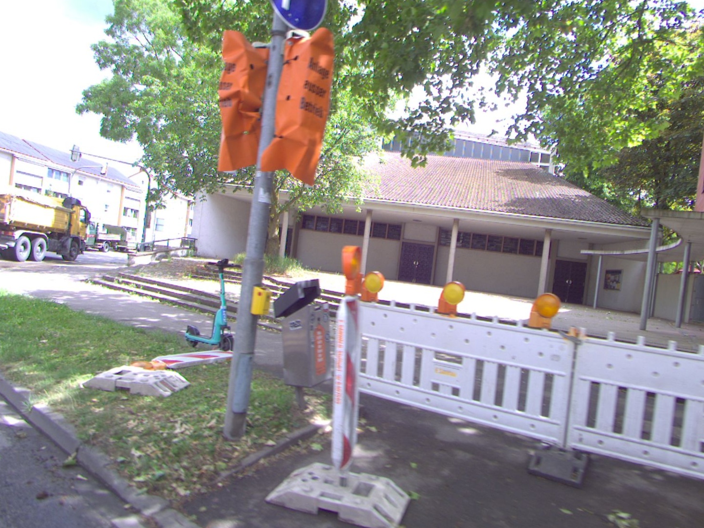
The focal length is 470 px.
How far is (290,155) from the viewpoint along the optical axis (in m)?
3.38

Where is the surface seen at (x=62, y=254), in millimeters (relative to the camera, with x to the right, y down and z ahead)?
(-14574, -408, 25303)

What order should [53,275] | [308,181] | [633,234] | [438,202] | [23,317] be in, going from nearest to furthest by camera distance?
[308,181]
[23,317]
[53,275]
[633,234]
[438,202]

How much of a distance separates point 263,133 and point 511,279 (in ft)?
89.0

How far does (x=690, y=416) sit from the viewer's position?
5627 millimetres

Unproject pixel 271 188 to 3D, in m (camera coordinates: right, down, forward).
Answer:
(-0.60, -0.55, 3.67)

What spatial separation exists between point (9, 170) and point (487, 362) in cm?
6323

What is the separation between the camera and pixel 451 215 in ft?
78.8

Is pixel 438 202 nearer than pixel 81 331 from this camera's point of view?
No

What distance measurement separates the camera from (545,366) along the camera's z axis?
3.89 m

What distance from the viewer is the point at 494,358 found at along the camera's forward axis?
4093 millimetres

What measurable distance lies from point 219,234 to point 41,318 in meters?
21.7

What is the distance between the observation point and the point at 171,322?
8.81m

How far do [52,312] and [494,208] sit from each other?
2109cm

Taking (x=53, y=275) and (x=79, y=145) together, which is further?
(x=79, y=145)

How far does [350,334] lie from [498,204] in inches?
752

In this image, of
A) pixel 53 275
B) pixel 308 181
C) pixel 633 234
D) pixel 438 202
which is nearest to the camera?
pixel 308 181

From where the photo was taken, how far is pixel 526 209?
24.6 meters

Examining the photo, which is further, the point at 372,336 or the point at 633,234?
the point at 633,234

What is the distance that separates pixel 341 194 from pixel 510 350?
17.8 m

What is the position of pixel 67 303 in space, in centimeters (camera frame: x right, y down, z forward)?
(-564, 77, 994)

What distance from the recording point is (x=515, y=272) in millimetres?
28504

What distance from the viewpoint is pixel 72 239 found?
26428 millimetres
